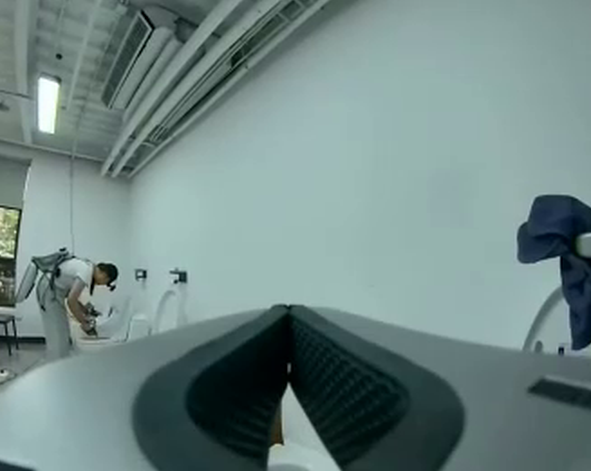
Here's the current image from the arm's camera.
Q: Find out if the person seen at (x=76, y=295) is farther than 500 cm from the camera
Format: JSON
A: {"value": false}
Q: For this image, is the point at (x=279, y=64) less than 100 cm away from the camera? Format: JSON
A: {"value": false}
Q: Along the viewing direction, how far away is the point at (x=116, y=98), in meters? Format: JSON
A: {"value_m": 1.920}
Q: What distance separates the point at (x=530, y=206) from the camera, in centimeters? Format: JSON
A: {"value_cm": 68.5}
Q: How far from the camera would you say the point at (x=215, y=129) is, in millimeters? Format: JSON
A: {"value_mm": 1964}
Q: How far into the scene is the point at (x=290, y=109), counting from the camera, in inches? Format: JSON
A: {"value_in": 55.1}
